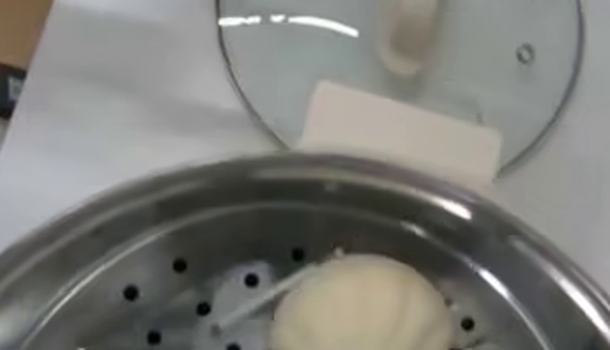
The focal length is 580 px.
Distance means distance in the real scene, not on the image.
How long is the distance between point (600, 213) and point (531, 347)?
220 millimetres

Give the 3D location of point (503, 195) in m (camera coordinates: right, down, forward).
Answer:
(0.147, 0.015, 0.424)

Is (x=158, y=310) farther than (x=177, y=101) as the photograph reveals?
No

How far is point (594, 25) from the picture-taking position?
454mm

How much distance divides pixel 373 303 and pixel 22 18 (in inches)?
46.99

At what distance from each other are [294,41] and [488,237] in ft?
0.817

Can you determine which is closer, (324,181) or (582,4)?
(324,181)

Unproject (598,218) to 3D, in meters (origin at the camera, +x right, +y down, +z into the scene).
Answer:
(0.220, 0.032, 0.423)

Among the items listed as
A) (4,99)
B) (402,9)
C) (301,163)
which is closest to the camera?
(301,163)

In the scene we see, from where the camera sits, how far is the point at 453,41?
0.445 metres

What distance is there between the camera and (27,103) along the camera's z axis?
44.3 cm

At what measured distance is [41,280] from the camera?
242 millimetres

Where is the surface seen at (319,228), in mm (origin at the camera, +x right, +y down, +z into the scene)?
(7, 25, 270)

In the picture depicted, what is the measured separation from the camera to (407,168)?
0.253 meters

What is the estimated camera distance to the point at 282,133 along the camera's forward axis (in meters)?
0.427

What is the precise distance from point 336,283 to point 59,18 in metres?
0.341

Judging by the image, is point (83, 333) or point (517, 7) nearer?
point (83, 333)

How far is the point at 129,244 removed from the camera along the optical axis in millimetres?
251

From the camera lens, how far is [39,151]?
43.4 centimetres

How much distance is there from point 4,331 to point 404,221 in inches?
6.76

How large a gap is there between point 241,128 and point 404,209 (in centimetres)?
20.5

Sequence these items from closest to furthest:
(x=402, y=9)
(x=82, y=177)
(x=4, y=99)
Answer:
(x=402, y=9) < (x=82, y=177) < (x=4, y=99)

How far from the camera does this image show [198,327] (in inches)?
10.24
